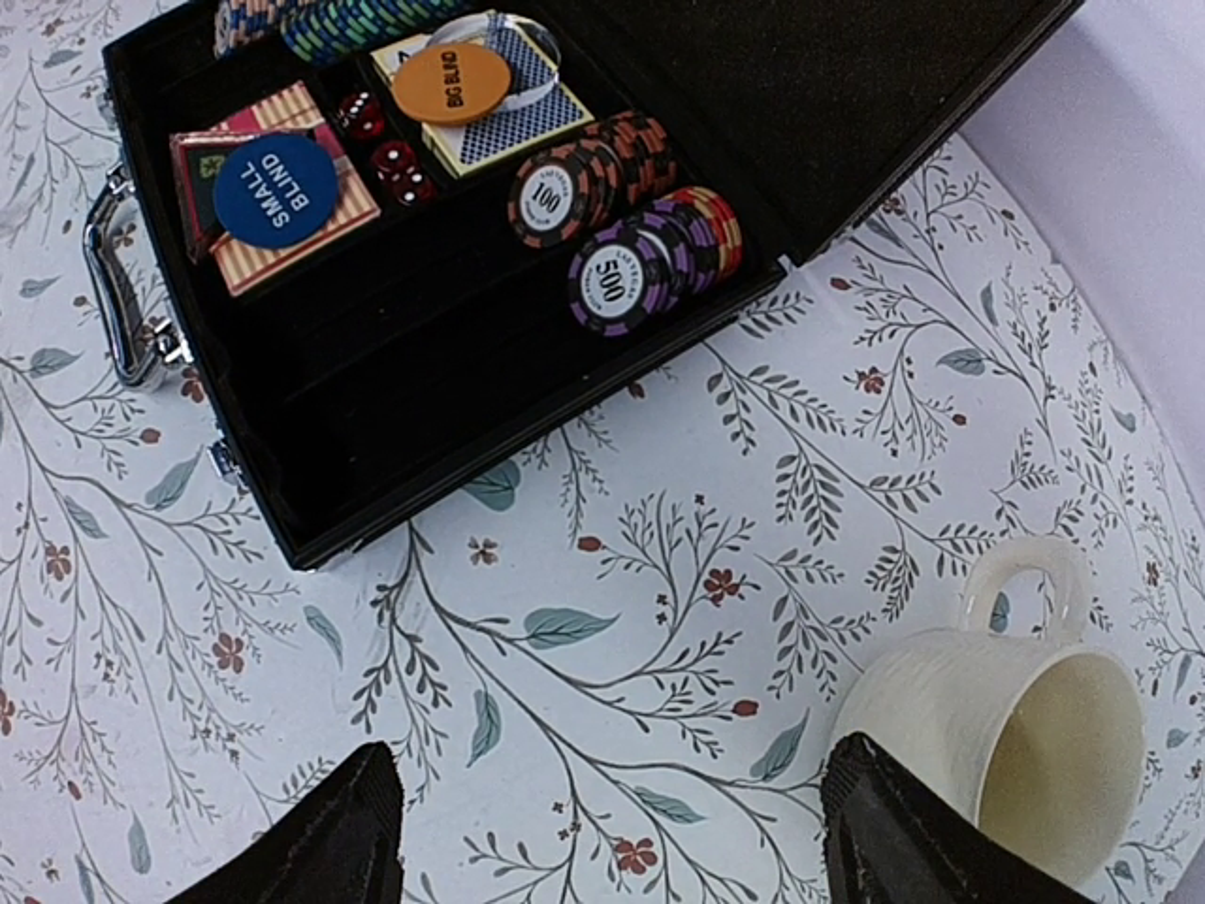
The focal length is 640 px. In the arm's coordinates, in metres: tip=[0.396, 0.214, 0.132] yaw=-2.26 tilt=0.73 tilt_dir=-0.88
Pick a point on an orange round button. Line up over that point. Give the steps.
Orange round button: at (454, 83)
Spot straight below the gripper: (554, 694)
Error right in the picture ≈ -0.044 m
Error up in the picture ≈ 0.228 m
Picture right, in the arm's axes = (cos(yaw), sin(yaw)) = (cos(-2.26), sin(-2.26)) = (-0.636, -0.772)
Picture up, in the arm's axes = (-sin(yaw), cos(yaw)) = (0.772, -0.636)
Move = error right × picture right + error up × picture up = -0.044 × (-0.636, -0.772) + 0.228 × (0.772, -0.636) = (0.204, -0.111) m
Target = tip + move = (0.396, 0.214) + (0.204, -0.111) = (0.600, 0.103) m
Distance to move = √(0.204² + (-0.111)²) = 0.232 m
Lined up before moving (within 0.02 m)? 0.232 ≥ 0.02, so no
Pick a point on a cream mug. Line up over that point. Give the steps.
Cream mug: at (1019, 726)
Spot straight below the gripper: (554, 694)
Error right in the picture ≈ 0.185 m
Error up in the picture ≈ -0.033 m
Picture right, in the arm's axes = (cos(yaw), sin(yaw)) = (cos(-2.26), sin(-2.26)) = (-0.636, -0.772)
Picture up, in the arm's axes = (-sin(yaw), cos(yaw)) = (0.772, -0.636)
Move = error right × picture right + error up × picture up = 0.185 × (-0.636, -0.772) + (-0.033) × (0.772, -0.636) = (-0.143, -0.122) m
Target = tip + move = (0.396, 0.214) + (-0.143, -0.122) = (0.253, 0.092) m
Distance to move = √((-0.143)² + (-0.122)²) = 0.188 m
Lined up before moving (within 0.02 m)? 0.188 ≥ 0.02, so no
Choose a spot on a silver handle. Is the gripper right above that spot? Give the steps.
Silver handle: at (136, 356)
Spot straight below the gripper: (554, 694)
Error right in the picture ≈ -0.172 m
Error up in the picture ≈ 0.122 m
Picture right, in the arm's axes = (cos(yaw), sin(yaw)) = (cos(-2.26), sin(-2.26)) = (-0.636, -0.772)
Picture up, in the arm's axes = (-sin(yaw), cos(yaw)) = (0.772, -0.636)
Move = error right × picture right + error up × picture up = -0.172 × (-0.636, -0.772) + 0.122 × (0.772, -0.636) = (0.204, 0.055) m
Target = tip + move = (0.396, 0.214) + (0.204, 0.055) = (0.600, 0.269) m
Distance to move = √(0.204² + 0.055²) = 0.211 m
Lined up (within 0.02 m)? 0.211 ≥ 0.02, so no
